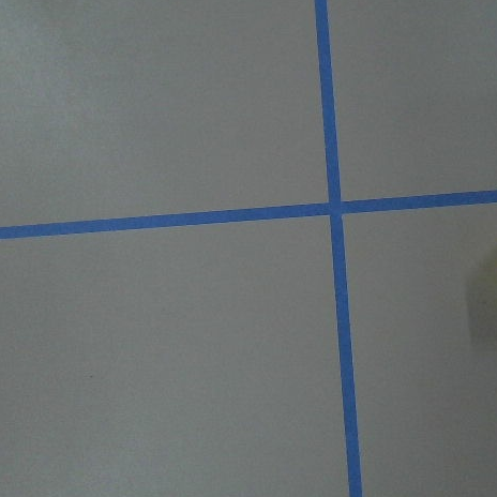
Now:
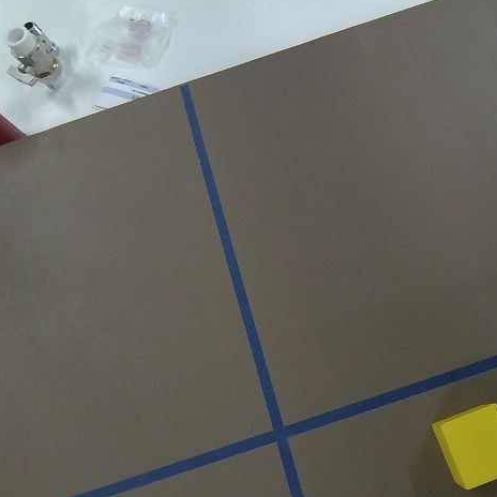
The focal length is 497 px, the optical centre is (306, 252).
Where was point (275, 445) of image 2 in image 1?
[328, 217]
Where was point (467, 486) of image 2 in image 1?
out of view
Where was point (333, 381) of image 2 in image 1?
[408, 166]
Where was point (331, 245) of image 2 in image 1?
[445, 10]
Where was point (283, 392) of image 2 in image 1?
[348, 165]
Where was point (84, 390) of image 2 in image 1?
[123, 111]
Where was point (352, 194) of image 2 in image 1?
out of view
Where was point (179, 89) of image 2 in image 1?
out of view
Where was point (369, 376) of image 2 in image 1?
[449, 170]
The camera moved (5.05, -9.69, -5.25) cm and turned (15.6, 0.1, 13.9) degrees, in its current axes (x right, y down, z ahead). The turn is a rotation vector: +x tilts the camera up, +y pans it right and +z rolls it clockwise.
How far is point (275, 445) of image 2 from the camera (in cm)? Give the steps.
In image 1: (328, 217)
Lens distortion: small
Corrected for the turn = (328, 217) rotated by (-15.6, -0.1, -13.9) degrees = (335, 348)
Disparity in y = 348 − 445 = -97 px
Pixels from centre = 348 − 252 = 96 px
Depth = (focal length × move down − pixels from centre × move ahead) / disparity = (497 × (-9.69) − 96 × (-5.25)) / (-97) = (-4815.93 − (-504)) / (-97) = -4311.93 / (-97) = 44.5 cm
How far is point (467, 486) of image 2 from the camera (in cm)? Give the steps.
In image 1: out of view, so can't triangulate
Estimated depth ≈ 38.0 cm
